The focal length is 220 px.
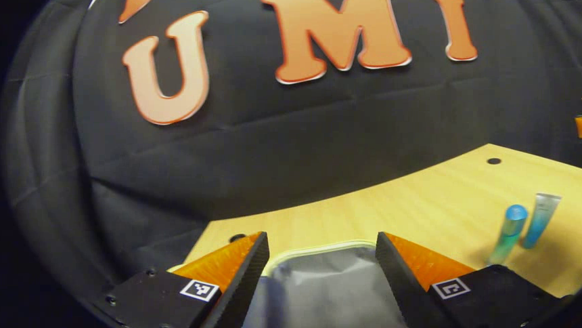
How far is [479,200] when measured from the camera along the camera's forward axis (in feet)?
1.23

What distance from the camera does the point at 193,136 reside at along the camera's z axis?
57.8cm

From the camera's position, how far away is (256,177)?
637 mm

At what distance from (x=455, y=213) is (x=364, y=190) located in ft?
1.02

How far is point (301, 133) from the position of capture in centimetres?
57.6

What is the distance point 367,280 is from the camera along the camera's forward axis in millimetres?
310

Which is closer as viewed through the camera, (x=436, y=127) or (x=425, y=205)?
(x=425, y=205)

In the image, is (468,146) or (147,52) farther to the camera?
(468,146)

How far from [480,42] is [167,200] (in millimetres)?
1298

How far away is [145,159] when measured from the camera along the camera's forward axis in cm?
60.8

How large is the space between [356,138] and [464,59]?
49.9 centimetres

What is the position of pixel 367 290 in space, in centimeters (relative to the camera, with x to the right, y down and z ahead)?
(11.6, 24.5, 28.9)

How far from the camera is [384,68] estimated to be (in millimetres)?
496

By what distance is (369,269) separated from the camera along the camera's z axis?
0.33m

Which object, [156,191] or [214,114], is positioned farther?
[156,191]

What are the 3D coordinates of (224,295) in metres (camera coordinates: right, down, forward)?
(-0.031, 0.064, 0.074)

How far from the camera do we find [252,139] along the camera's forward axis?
0.58 m

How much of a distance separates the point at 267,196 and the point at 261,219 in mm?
93

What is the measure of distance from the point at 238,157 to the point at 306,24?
45.1 centimetres

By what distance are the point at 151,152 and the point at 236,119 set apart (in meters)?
0.33

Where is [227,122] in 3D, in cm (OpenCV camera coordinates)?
(-17.4, -12.3, 56.0)
